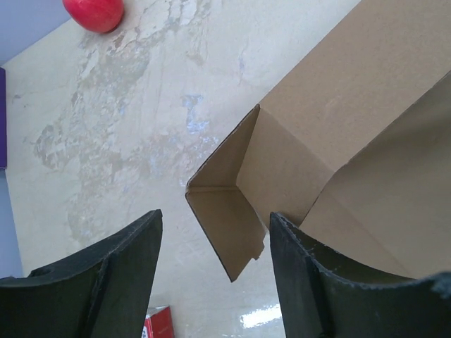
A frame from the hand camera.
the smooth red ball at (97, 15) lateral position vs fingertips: Left by 17.7 centimeters.
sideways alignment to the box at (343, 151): Right by 6.0 centimeters.
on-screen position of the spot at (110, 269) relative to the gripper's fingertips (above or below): Below.
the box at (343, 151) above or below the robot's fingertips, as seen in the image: Above.
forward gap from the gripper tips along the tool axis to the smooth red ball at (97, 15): 34.1 centimeters.
